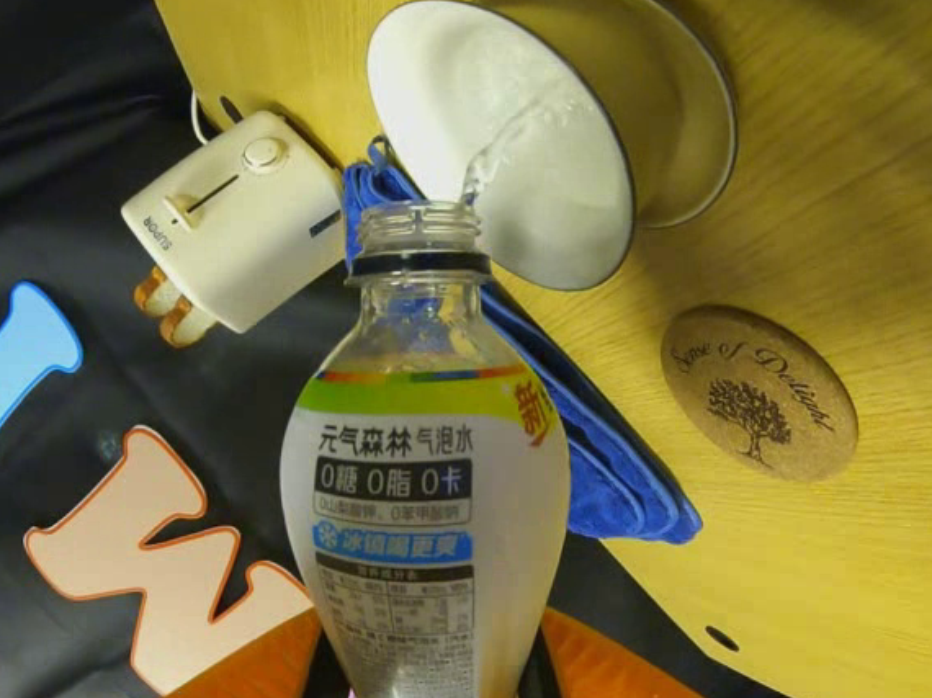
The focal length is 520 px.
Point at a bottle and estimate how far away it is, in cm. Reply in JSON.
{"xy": [429, 450], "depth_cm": 8.0}
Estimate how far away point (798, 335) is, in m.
0.141
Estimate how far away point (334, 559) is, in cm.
8.3
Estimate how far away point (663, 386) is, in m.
0.240
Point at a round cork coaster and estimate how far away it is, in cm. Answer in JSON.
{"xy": [756, 384], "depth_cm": 17.4}
